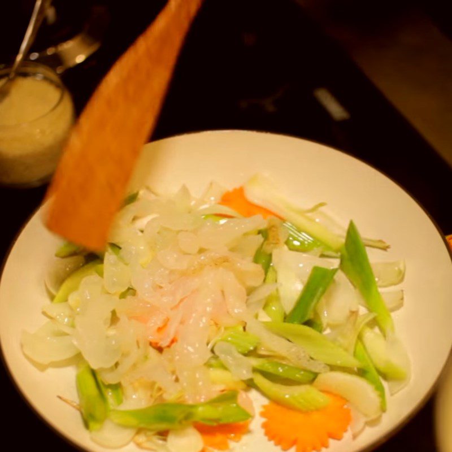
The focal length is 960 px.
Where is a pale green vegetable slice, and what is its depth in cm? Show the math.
Location: (364, 277)
Endpoints: (348, 225), (388, 333)
Size in pixels = √((388 - 348)² + (333 - 225)²) = 115 px
True size ≈ 6.7 cm
Distance from the camera = focal length × true size / size in pixels = 960 × 6.7 / 115 = 55.9 cm
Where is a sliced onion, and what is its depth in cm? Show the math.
Location: (351, 391)
Endpoints: (320, 374), (381, 407)
Size in pixels = √((381 - 320)² + (407 - 374)²) = 69 px
True size ≈ 3.6 cm
Distance from the camera = focal length × true size / size in pixels = 960 × 3.6 / 69 = 50.1 cm
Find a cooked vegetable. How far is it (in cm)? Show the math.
Location: (183, 413)
Endpoints: (109, 418), (246, 411)
Size in pixels = √((246 - 109)² + (418 - 411)²) = 137 px
True size ≈ 6.9 cm
Distance from the camera = focal length × true size / size in pixels = 960 × 6.9 / 137 = 48.4 cm
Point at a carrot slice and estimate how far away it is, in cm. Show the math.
Location: (243, 204)
Endpoints: (223, 195), (279, 217)
Size in pixels = √((279 - 223)² + (217 - 195)²) = 60 px
True size ≈ 3.8 cm
Distance from the camera = focal length × true size / size in pixels = 960 × 3.8 / 60 = 60.8 cm
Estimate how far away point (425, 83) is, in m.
0.77
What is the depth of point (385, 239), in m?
0.58
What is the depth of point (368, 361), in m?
0.52
